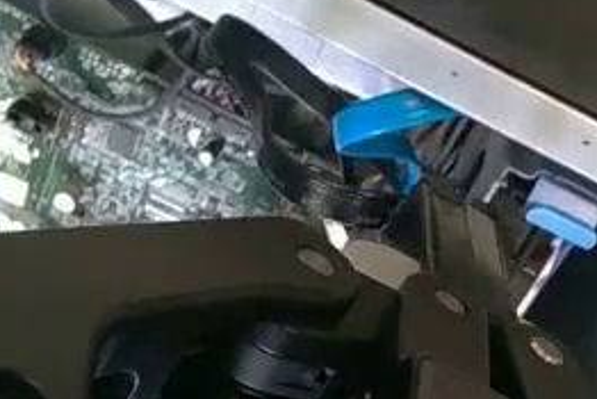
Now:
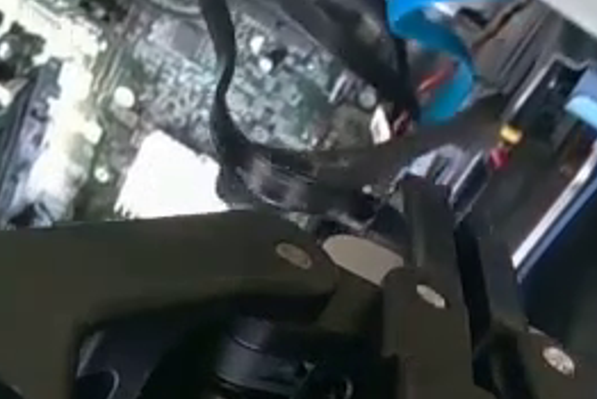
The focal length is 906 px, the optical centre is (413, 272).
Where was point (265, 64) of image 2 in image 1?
[204, 157]
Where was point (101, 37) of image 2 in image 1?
[33, 145]
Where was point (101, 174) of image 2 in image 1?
hidden
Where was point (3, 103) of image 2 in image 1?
out of view
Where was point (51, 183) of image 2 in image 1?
out of view
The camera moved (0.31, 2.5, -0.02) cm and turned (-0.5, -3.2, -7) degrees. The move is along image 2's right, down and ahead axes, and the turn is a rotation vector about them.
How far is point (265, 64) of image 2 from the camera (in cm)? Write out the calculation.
Match in image 1: (204, 157)
Lens distortion: small
Without the rotation = (204, 157) rotated by (0.5, 3.2, 7) degrees = (272, 129)
Shift in y = 129 - 64 = 65 px
Pixels from centre = 129 - 272 = -143 px
Depth = (focal length * move down - pixels from centre * move ahead) / shift = (906 * 2.5 - (-143) * (-0.02)) / 65 = (2265 - 2.86) / 65 = 2262.14 / 65 = 34.8 cm
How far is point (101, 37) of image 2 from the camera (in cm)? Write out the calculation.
Match in image 1: (33, 145)
Lens distortion: small
Without the rotation = (33, 145) rotated by (0.5, 3.2, 7) degrees = (109, 98)
Shift in y = 98 - 37 = 61 px
Pixels from centre = 98 - 272 = -174 px
Depth = (focal length * move down - pixels from centre * move ahead) / shift = (906 * 2.5 - (-174) * (-0.02)) / 61 = (2265 - 3.48) / 61 = 2261.52 / 61 = 37.1 cm
